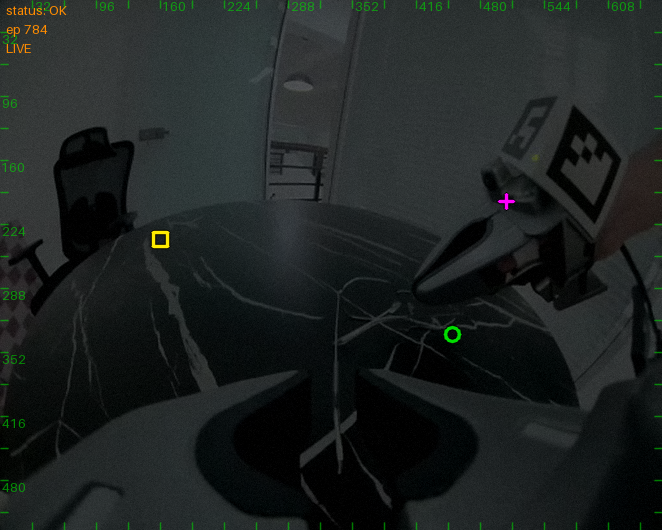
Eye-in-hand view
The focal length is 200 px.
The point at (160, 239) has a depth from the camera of 29.7 cm.
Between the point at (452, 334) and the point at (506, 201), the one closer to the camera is the point at (506, 201).
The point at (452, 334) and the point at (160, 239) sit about 48.1 cm from each other.
